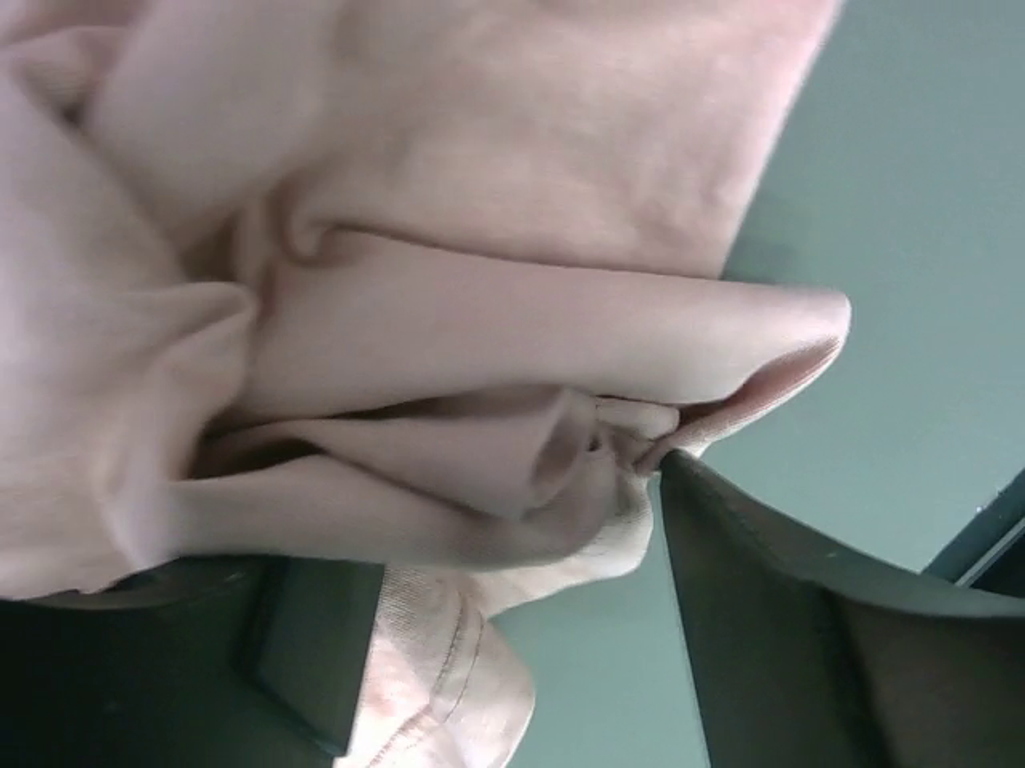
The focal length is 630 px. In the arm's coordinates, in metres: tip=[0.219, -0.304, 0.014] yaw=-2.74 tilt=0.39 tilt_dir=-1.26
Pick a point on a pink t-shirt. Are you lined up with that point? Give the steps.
Pink t-shirt: at (481, 320)
Where the gripper would land: (524, 465)
Error right in the image ≈ -0.007 m
Error up in the image ≈ 0.047 m
Image right, in the arm's axes = (cos(yaw), sin(yaw)) = (cos(-2.74), sin(-2.74)) = (-0.920, -0.391)
Image up, in the arm's axes = (-sin(yaw), cos(yaw)) = (0.391, -0.920)
Move = error right × image right + error up × image up = -0.007 × (-0.920, -0.391) + 0.047 × (0.391, -0.920) = (0.025, -0.041) m
New position = tip + move = (0.219, -0.304) + (0.025, -0.041) = (0.244, -0.345) m
Distance to move = √(0.025² + (-0.041)²) = 0.048 m
Lined up (within 0.02 m)? 0.048 ≥ 0.02, so no
